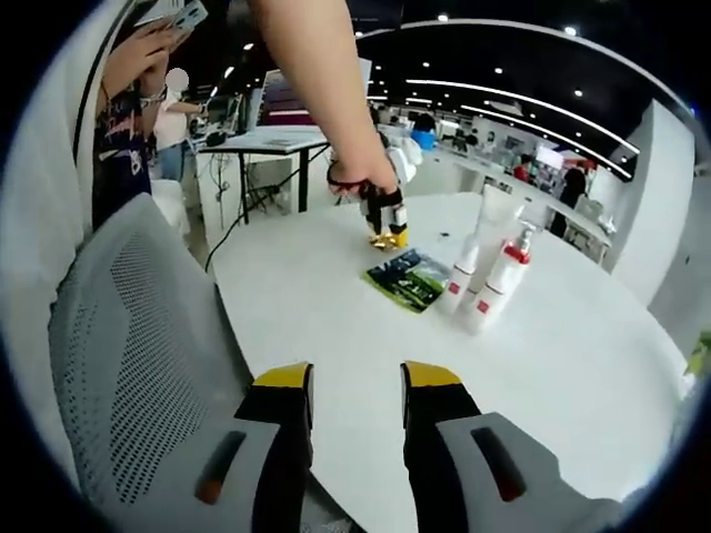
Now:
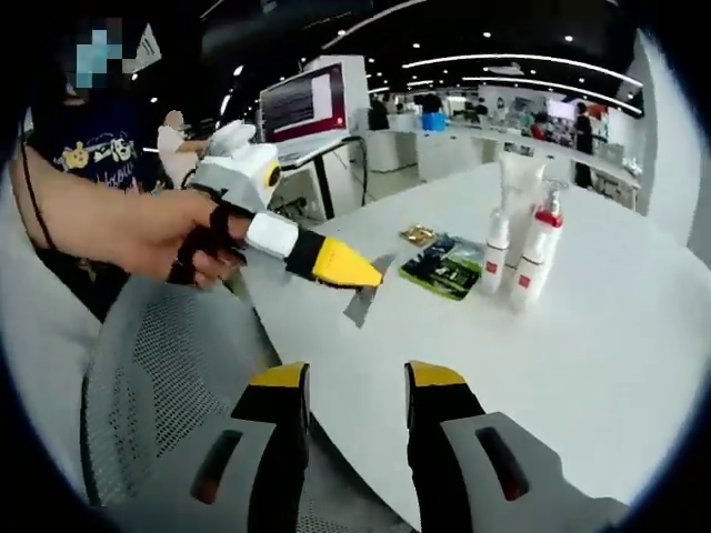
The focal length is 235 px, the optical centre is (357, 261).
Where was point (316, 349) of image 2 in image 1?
[275, 335]
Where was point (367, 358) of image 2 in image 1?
[323, 352]
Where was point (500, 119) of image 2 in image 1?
[486, 152]
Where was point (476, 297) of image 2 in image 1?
[434, 312]
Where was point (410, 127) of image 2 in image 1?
[398, 140]
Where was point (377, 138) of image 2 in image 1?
hidden
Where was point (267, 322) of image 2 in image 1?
[227, 301]
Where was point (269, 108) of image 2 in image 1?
[271, 89]
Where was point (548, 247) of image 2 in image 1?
[511, 280]
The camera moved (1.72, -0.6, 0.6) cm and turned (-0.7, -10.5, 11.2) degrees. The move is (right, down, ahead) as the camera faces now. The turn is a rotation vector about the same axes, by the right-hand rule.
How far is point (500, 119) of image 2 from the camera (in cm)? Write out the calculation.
Match in image 1: (486, 152)
Lens distortion: too large to triangulate
Depth ≈ 387.7 cm
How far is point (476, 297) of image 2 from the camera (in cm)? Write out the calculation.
Match in image 1: (434, 312)
Lens distortion: too large to triangulate
Depth ≈ 29.0 cm
